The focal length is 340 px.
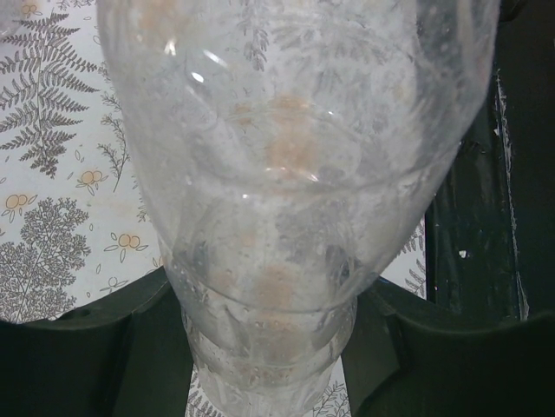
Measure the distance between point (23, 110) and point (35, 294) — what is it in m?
0.153

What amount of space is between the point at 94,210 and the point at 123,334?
227mm

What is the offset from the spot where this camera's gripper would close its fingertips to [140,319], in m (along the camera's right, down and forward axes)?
(-0.027, 0.005, -0.075)

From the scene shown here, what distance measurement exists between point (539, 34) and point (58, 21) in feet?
1.441

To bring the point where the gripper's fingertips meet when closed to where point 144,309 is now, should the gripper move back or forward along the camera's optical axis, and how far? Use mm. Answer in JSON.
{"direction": "back", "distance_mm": 70}

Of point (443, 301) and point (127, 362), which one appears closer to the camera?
point (127, 362)

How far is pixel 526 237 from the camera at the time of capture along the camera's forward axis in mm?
264

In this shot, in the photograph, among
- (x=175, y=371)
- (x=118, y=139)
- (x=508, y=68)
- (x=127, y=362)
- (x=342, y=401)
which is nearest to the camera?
(x=127, y=362)

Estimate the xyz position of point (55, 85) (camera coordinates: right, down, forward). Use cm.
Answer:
(-18.5, -10.8, 28.8)

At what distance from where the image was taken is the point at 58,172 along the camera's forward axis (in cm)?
27.0

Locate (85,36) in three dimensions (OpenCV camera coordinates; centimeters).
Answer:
(-16.5, -15.6, 30.0)

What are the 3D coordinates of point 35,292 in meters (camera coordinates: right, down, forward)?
(-0.174, 0.059, 0.248)

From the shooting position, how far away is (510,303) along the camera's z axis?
253mm

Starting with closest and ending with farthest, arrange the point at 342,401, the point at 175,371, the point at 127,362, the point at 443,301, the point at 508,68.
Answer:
the point at 127,362 < the point at 175,371 < the point at 342,401 < the point at 443,301 < the point at 508,68

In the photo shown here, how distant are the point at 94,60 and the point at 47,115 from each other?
2.47 inches

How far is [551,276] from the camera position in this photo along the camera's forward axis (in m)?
0.257

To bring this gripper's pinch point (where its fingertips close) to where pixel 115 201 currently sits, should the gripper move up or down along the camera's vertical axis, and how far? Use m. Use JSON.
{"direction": "up", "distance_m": 0.026}

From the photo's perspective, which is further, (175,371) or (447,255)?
(447,255)

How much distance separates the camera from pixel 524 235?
26.4cm

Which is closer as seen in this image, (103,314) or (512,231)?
(103,314)

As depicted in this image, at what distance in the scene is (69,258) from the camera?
0.254 metres

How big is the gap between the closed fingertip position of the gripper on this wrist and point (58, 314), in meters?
0.189

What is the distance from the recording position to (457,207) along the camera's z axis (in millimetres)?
272

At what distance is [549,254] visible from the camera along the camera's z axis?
26.1 cm

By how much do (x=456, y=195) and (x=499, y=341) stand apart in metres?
0.264

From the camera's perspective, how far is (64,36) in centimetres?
29.9

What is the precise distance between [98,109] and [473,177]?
31.8cm
